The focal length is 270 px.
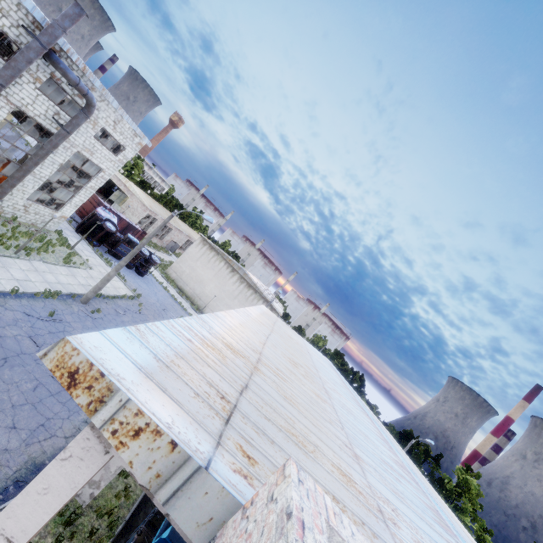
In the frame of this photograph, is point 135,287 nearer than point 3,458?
No

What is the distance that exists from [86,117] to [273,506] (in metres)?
22.5

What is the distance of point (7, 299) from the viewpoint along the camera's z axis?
1373cm

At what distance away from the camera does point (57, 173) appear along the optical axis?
23.7 meters

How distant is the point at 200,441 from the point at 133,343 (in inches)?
51.5

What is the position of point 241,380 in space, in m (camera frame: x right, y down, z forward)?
(-0.49, 1.76, 4.38)

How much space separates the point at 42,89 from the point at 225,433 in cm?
3498

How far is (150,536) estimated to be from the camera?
8680mm

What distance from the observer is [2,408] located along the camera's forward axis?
382 inches

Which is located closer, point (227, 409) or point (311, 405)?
point (227, 409)

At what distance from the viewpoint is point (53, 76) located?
15.6 metres

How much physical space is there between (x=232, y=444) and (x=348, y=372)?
6058 centimetres

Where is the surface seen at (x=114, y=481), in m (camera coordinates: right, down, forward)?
(-6.24, 8.32, 10.76)

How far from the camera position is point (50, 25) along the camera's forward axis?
13148mm

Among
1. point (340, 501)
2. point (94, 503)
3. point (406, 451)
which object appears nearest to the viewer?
point (340, 501)

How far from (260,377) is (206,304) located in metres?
35.6

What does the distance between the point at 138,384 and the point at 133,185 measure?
4978cm

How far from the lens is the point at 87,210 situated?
101ft

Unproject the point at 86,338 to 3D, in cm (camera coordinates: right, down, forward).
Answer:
(-171, 62, 250)

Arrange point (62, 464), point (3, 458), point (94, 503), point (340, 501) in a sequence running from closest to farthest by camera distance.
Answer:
point (62, 464), point (340, 501), point (3, 458), point (94, 503)

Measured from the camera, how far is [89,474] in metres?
2.63

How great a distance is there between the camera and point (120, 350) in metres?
2.73

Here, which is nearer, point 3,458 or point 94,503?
point 3,458
